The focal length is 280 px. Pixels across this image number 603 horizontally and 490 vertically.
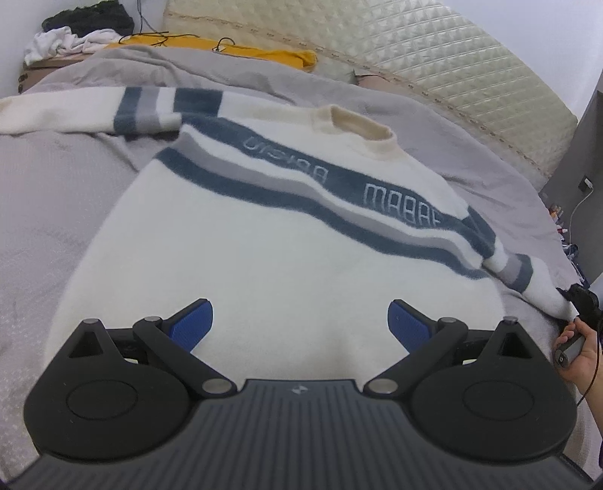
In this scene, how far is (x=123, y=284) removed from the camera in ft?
0.61

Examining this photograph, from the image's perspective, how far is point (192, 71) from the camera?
52.3cm

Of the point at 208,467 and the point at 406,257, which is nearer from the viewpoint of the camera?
the point at 208,467

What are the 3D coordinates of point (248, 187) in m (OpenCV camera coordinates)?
(-0.060, -0.056, 0.314)

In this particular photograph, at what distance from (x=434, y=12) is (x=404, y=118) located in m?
0.55

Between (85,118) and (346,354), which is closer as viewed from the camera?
(346,354)

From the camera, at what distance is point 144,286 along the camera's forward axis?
0.19 m

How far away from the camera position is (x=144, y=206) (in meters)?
0.25

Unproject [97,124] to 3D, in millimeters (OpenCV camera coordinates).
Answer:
(-306, -166, 315)

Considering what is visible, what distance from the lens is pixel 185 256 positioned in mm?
228

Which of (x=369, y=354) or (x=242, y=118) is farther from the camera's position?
(x=242, y=118)

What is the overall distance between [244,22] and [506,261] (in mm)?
1037

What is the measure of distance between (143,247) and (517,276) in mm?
575

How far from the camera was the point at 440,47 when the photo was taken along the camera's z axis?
76.5 centimetres

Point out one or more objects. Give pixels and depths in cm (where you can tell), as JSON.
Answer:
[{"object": "cream sweater", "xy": [263, 264], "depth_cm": 24.9}, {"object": "grey bed", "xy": [56, 196]}, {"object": "yellow cloth", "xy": [241, 51]}, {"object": "quilted cream headboard", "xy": [433, 68], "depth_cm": 81.7}]

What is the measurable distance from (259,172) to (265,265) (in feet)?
0.46

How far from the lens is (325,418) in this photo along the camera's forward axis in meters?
0.05

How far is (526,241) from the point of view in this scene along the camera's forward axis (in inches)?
22.88
